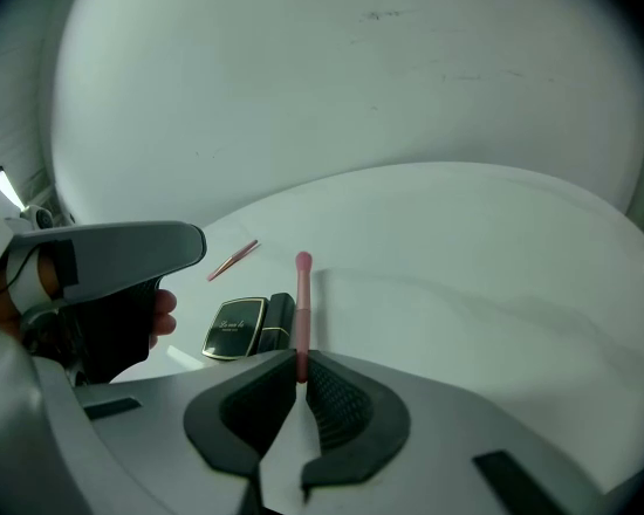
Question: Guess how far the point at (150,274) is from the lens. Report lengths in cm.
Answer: around 6cm

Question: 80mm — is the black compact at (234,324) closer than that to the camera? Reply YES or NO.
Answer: NO

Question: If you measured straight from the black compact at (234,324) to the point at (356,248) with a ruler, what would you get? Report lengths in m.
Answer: around 0.16m

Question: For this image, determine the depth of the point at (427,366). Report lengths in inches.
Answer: around 4in

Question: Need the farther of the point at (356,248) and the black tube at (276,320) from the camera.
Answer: the point at (356,248)

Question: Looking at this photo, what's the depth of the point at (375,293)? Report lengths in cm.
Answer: around 16cm

